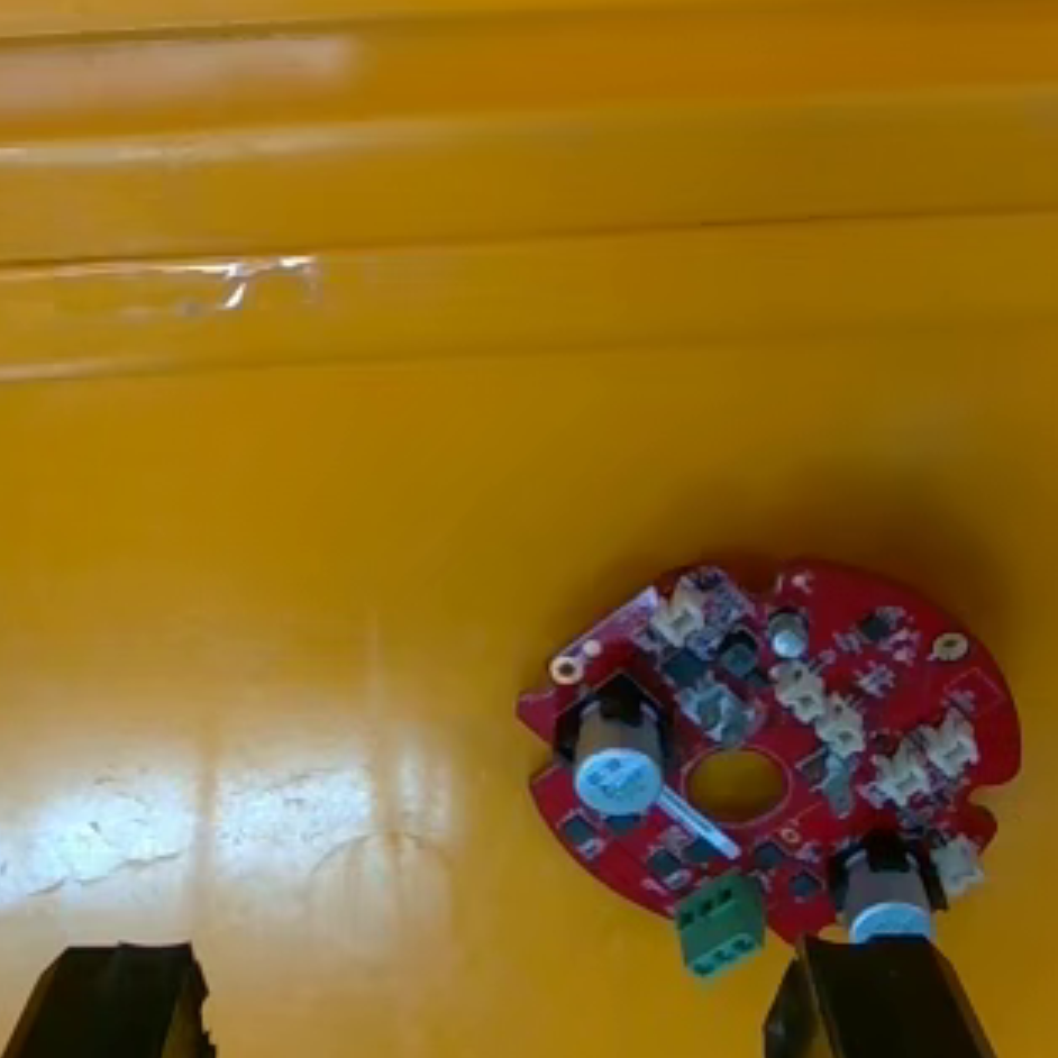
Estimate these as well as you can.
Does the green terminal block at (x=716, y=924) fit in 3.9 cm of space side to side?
yes
